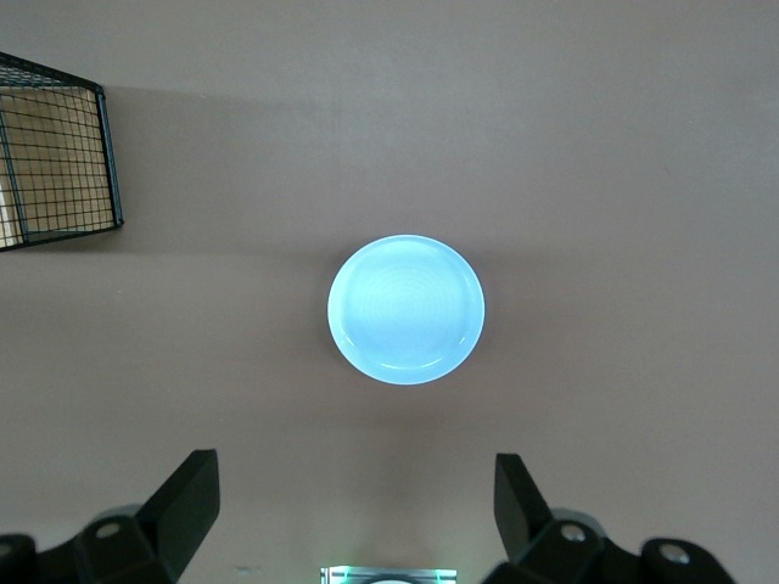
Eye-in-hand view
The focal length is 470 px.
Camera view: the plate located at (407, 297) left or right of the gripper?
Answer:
Right.
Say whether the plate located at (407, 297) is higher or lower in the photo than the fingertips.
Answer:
Higher.
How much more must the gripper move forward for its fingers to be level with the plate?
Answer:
Approx. 407 millimeters.
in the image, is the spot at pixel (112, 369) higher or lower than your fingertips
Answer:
Higher.
